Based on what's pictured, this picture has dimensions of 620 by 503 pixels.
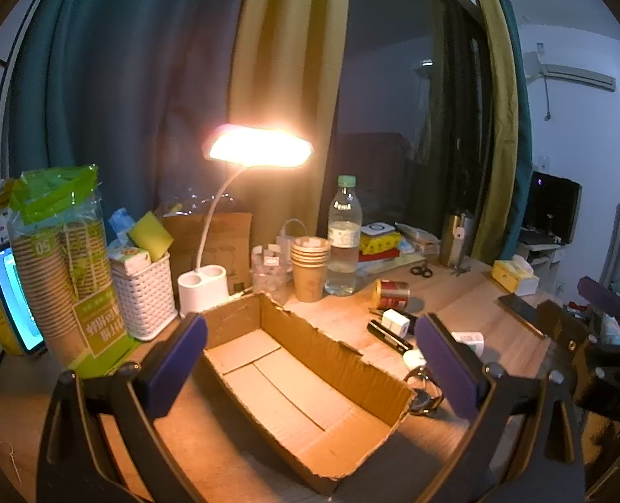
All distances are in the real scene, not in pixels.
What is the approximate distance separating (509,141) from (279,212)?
3.883ft

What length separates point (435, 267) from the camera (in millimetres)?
638

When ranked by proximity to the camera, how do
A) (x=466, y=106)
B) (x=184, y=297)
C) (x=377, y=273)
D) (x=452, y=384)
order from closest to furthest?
(x=452, y=384) < (x=184, y=297) < (x=377, y=273) < (x=466, y=106)

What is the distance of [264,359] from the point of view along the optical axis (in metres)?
0.322

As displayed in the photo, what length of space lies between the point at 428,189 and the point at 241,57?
1242 millimetres

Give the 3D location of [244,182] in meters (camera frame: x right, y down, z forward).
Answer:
(-0.143, -0.151, 0.529)

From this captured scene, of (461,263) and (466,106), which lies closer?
(461,263)

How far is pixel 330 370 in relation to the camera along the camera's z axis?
0.917ft

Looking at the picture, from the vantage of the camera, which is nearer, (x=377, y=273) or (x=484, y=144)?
(x=377, y=273)

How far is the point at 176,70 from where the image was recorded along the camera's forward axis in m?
0.351

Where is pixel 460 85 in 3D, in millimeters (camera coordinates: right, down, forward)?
(777, -847, 925)

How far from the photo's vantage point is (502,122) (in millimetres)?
876

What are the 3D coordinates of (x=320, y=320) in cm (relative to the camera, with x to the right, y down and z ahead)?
(1.9, 11.9, 42.6)

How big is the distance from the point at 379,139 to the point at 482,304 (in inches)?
33.48

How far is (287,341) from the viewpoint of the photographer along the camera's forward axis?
33.5cm

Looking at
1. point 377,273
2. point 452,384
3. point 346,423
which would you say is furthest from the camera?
point 377,273

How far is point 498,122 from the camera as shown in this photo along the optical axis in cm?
89.0

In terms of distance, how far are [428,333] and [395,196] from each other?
1.170 metres

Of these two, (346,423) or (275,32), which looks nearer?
(346,423)

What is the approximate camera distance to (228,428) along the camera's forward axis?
0.699 feet

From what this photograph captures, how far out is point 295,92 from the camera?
0.491 m

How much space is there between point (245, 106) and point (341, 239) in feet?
1.082

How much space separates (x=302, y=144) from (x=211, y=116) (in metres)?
0.239
